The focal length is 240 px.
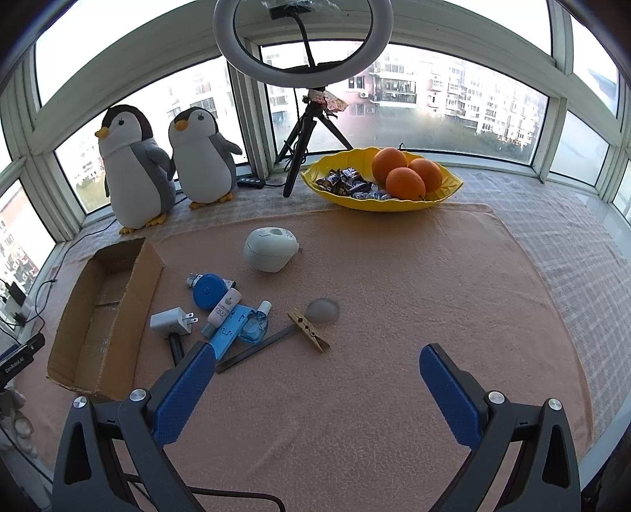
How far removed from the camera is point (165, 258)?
37.5cm

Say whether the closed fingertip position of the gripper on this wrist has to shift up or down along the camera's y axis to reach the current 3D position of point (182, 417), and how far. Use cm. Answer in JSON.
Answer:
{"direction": "down", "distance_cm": 1.9}

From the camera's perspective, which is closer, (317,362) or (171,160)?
(317,362)

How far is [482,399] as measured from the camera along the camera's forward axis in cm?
6.2

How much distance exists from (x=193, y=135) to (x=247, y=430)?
0.47 metres

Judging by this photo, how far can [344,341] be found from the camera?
0.26 meters

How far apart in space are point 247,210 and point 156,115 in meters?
0.35

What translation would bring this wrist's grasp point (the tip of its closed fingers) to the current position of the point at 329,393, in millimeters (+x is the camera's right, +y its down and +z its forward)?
(12, 85, 96)

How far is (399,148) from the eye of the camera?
0.53 m

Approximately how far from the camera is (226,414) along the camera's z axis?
0.21 m

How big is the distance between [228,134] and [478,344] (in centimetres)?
61.2

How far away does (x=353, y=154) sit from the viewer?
0.47 metres

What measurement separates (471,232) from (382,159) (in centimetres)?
21.4

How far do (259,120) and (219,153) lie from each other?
0.11 m

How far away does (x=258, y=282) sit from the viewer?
1.066 ft

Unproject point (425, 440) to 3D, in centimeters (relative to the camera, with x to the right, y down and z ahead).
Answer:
(10.8, 16.5, 18.0)

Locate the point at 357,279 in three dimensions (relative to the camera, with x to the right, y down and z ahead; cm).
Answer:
(5.4, 0.9, 31.5)

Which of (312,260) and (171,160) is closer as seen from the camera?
(312,260)

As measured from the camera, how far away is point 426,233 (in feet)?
1.19

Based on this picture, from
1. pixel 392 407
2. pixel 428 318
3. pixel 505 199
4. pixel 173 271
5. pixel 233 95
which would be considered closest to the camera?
pixel 392 407

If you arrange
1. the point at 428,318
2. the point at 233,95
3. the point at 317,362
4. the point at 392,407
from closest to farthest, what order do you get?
the point at 392,407 < the point at 317,362 < the point at 428,318 < the point at 233,95

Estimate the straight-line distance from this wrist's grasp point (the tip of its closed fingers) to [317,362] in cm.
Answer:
13.3

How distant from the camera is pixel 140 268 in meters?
0.29

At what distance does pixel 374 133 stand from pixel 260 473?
65.4 cm

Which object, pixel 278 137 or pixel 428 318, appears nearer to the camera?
pixel 428 318

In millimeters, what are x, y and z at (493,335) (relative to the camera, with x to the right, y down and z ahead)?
(223, 79, 240)

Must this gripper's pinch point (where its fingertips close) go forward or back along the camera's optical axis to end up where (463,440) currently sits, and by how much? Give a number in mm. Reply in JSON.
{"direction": "back", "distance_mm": 70}
